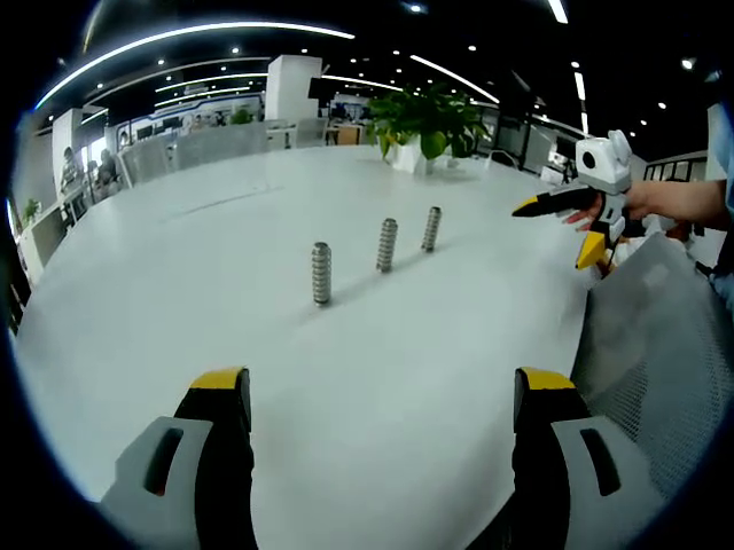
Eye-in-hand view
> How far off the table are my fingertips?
The drop is 1.5 inches.
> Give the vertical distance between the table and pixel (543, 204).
Its height is 3.5 inches.
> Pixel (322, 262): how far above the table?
Its height is 1.9 inches.
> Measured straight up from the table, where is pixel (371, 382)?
It's 0.0 inches up.
